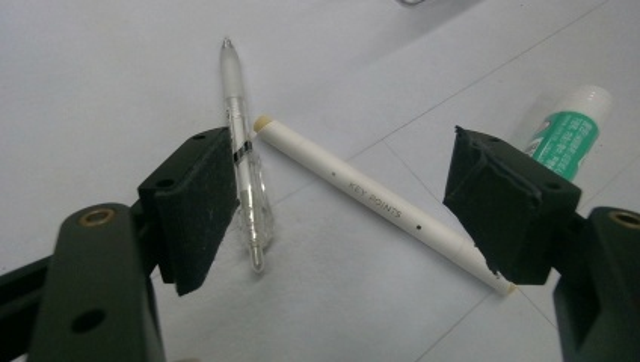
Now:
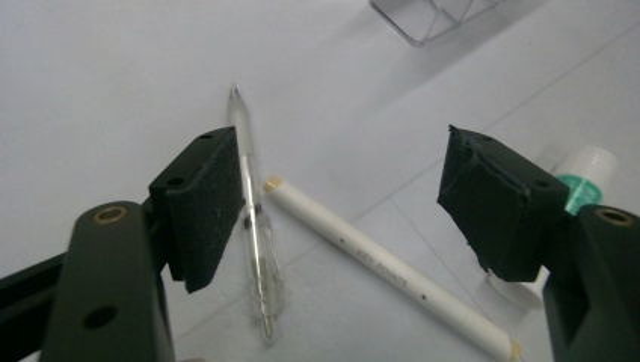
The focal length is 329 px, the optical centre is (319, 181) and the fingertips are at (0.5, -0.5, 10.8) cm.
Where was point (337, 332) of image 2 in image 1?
[329, 266]
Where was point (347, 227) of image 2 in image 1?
[342, 165]
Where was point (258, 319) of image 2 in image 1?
[246, 249]
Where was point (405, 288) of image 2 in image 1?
[398, 221]
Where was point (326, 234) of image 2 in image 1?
[318, 169]
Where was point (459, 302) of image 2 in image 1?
[455, 233]
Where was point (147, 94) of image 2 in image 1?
[140, 47]
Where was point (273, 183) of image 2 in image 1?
[264, 122]
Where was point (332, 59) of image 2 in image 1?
[325, 17]
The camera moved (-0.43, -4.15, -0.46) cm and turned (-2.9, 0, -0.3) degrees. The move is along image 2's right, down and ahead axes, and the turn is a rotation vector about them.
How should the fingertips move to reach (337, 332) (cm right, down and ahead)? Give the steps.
In image 1: (329, 266)
Lens distortion: small
Without the rotation = (329, 266) rotated by (2.9, 0, 0.3) degrees = (328, 249)
Disparity in y = 249 − 332 = -83 px
Pixels from centre = 249 − 181 = 68 px
Depth = (focal length × move down − pixels from centre × move ahead) ÷ disparity = (329 × (-4.15) − 68 × (-0.46)) ÷ (-83) = (-1365.35 − (-31.28)) ÷ (-83) = -1334.07 ÷ (-83) = 16.1 cm
Right of the camera = (x − centre x) × depth ÷ focal length = (337 − 319) × 16.1 ÷ 329 = 0.9 cm
Down from the camera = (y − centre y) × depth ÷ focal length = (332 − 181) × 16.1 ÷ 329 = 7.4 cm
From the fingertips = (right, down, depth) − fingertips = (0.9, 7.4, 16.1) − (0.5, -0.5, 10.8) = (0.4, 7.9, 5.3) cm
Would closing now pinch that exact spot? no
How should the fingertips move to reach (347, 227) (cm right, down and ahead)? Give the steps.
In image 1: (342, 165)
Lens distortion: small
Without the rotation = (342, 165) rotated by (2.9, 0, 0.3) degrees = (342, 148)
Disparity in y = 148 − 227 = -79 px
Pixels from centre = 148 − 181 = -33 px
Depth = (focal length × move down − pixels from centre × move ahead) ÷ disparity = (329 × (-4.15) − (-33) × (-0.46)) ÷ (-79) = (-1365.35 − 15.18) ÷ (-79) = -1380.53 ÷ (-79) = 17.5 cm
Right of the camera = (x − centre x) × depth ÷ focal length = (347 − 319) × 17.5 ÷ 329 = 1.5 cm
Down from the camera = (y − centre y) × depth ÷ focal length = (227 − 181) × 17.5 ÷ 329 = 2.4 cm
From the fingertips = (right, down, depth) − fingertips = (1.5, 2.4, 17.5) − (0.5, -0.5, 10.8) = (1.0, 2.9, 6.7) cm
Would closing now pinch that exact spot? no
